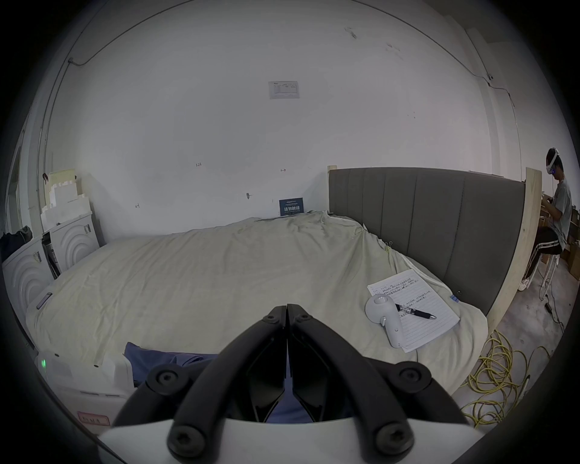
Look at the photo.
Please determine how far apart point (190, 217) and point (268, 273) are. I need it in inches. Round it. 39
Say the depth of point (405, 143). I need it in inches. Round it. 49
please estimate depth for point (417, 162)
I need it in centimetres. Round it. 132
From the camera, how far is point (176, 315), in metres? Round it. 0.35
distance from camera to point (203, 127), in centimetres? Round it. 98
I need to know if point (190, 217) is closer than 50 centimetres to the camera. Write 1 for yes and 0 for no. 0
